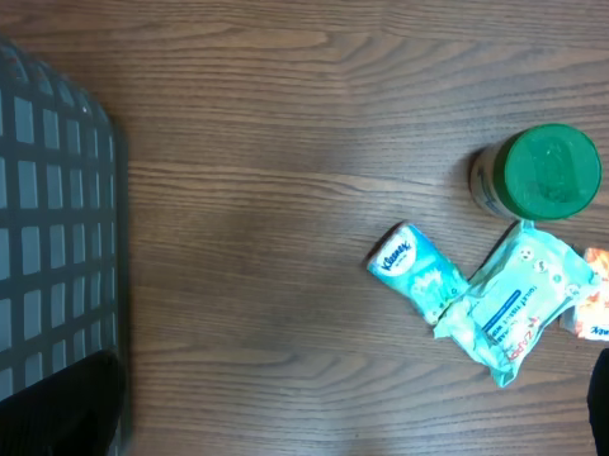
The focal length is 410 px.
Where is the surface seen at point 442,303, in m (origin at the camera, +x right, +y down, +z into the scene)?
(0.111, 0.061, 0.321)

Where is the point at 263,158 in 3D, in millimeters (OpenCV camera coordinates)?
(-35, -61, 368)

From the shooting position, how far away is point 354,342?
0.365 m

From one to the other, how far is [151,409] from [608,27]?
20.77 inches

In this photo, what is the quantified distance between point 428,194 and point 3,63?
0.295m

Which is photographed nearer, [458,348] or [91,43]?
[458,348]

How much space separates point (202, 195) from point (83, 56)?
0.164 meters

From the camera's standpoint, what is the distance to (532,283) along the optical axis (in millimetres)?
315

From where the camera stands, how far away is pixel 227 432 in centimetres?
38.5

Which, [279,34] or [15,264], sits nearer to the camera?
[15,264]

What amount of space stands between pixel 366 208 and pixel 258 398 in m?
0.198

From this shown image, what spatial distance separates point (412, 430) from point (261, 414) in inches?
5.42

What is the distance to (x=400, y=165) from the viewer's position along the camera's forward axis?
1.157 ft

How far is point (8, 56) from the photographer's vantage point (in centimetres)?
23.0

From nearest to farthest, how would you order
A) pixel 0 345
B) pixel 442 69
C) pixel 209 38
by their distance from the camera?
pixel 0 345
pixel 442 69
pixel 209 38

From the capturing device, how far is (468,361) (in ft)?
1.159

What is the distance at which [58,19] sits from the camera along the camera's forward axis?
1.265ft

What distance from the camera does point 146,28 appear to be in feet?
1.233

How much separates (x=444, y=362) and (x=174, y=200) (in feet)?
0.922

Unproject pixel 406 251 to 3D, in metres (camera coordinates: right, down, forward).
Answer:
(0.082, 0.019, 0.325)

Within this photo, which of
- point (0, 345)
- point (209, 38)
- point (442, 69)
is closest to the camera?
point (0, 345)

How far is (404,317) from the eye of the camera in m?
0.359

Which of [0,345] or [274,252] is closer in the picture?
[0,345]
